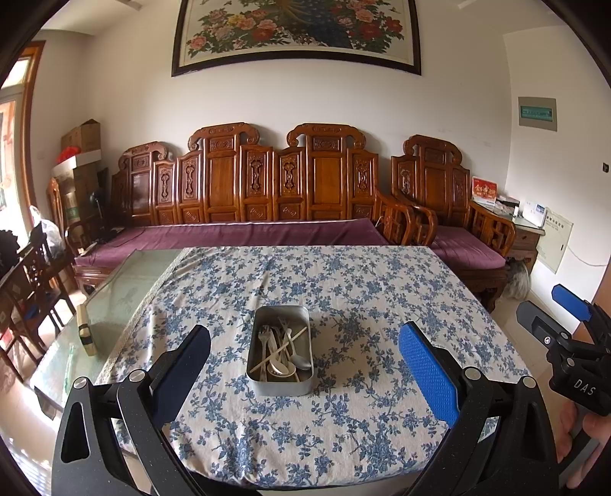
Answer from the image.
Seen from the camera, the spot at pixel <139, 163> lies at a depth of 137.8 centimeters.
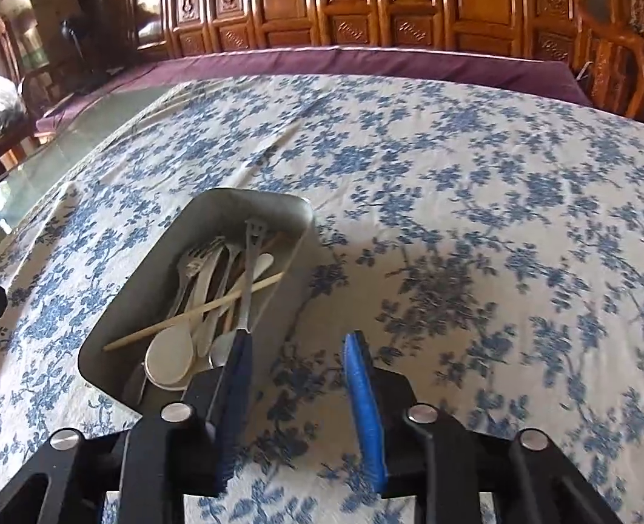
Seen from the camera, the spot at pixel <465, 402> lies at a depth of 22.9 centimeters.
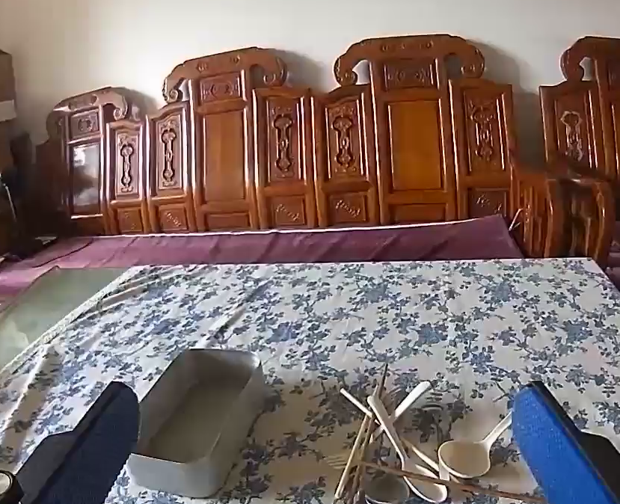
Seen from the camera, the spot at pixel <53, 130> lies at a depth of 191.3 centimeters.
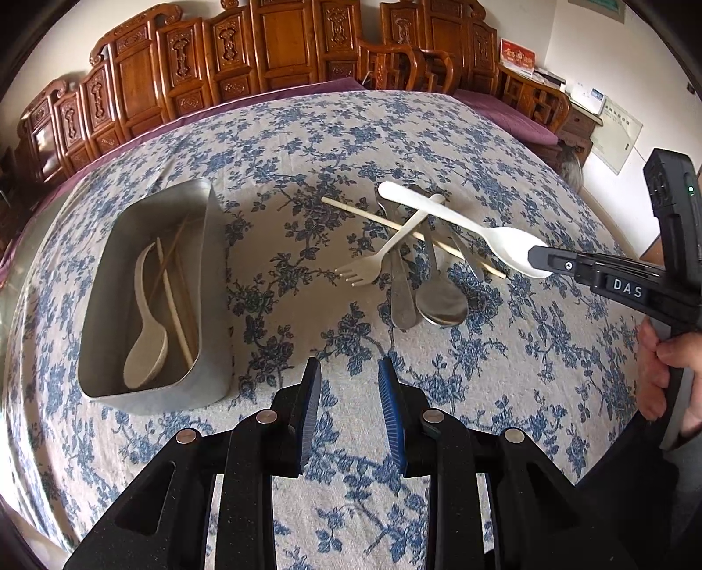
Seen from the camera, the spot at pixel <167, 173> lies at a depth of 33.2 centimeters.
